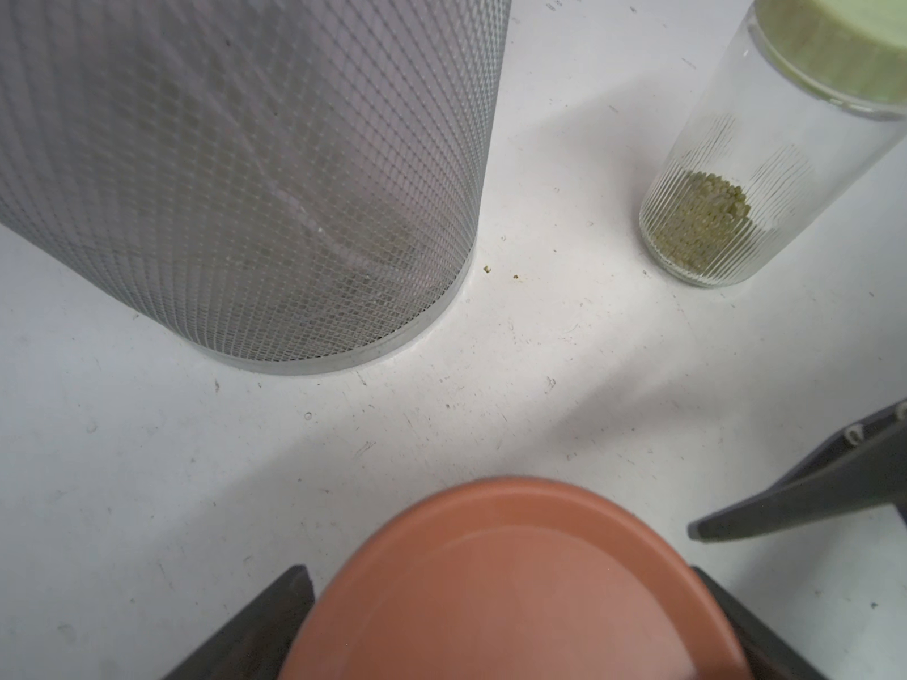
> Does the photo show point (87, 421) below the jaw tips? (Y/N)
N
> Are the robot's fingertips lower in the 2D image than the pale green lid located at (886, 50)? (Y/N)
Y
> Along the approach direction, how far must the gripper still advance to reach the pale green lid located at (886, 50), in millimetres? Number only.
90
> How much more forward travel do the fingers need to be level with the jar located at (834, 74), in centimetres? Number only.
10.0
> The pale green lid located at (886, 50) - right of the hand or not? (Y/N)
Y
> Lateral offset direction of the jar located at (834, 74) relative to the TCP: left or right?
right
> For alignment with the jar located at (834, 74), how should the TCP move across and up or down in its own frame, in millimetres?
right: 126 / up: 113
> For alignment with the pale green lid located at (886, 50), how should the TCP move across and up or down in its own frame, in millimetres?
right: 133 / up: 118
